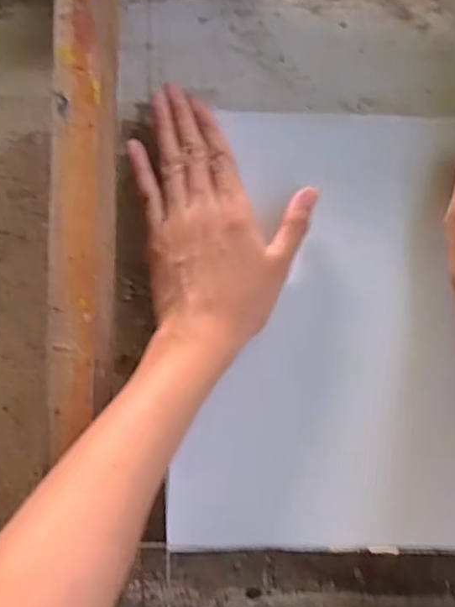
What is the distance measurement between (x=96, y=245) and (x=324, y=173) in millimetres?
151

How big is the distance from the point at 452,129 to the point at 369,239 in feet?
0.290

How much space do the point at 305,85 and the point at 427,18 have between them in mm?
95

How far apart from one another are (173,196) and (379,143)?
13.7 centimetres

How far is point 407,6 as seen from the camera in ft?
1.463

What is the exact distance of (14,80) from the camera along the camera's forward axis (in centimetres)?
45.5

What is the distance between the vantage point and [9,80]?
455mm

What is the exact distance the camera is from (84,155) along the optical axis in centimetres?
38.4

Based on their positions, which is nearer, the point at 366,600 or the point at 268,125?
the point at 366,600

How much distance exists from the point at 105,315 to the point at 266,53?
0.207 metres

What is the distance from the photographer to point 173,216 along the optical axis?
1.284ft

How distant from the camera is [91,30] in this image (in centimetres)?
40.7

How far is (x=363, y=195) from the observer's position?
1.346 ft

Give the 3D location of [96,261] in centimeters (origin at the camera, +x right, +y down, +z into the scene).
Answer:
(-7.3, -2.0, 37.7)

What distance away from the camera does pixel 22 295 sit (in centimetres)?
41.6

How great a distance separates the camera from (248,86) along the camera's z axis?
44.0 centimetres

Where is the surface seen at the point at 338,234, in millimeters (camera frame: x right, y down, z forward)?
(73, -41, 406)

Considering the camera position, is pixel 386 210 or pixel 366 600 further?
pixel 386 210

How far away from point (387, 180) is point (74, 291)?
0.679 feet

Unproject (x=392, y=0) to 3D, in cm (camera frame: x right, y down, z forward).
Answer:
(11.3, -19.6, 44.8)
